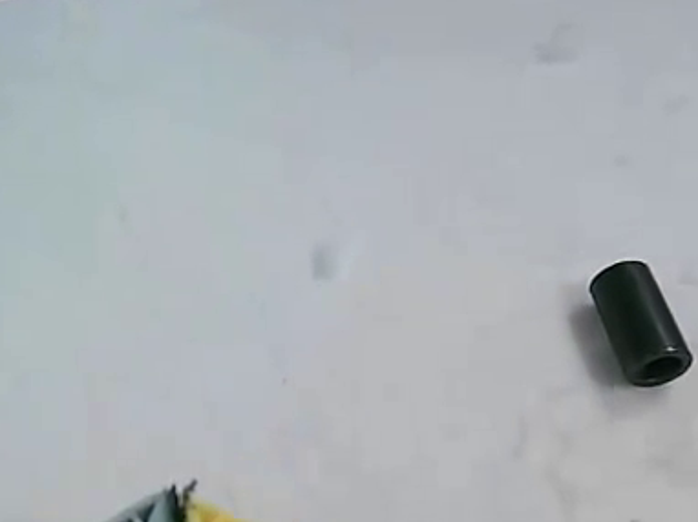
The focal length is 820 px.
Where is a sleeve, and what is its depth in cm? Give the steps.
Position in the image: (640, 325)
Opposite edges: (609, 267), (667, 383)
Span in the image = √((667 - 609)² + (383 - 267)²) = 130 px
True span ≈ 3.8 cm
Depth = focal length · true span / span in the image = 820 · 3.8 / 130 = 24.0 cm
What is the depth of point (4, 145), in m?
0.35
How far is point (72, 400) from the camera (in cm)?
26.6
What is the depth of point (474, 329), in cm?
25.6
